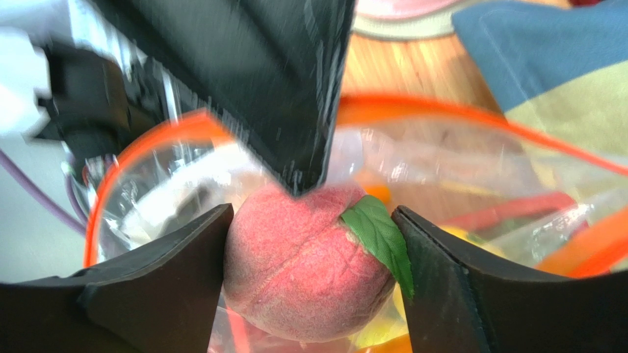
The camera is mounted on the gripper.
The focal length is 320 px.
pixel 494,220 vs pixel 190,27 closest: Pixel 190,27
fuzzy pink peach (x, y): 305,272
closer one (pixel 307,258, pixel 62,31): Pixel 307,258
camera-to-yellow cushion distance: No yellow cushion in view
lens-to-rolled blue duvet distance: Not in frame
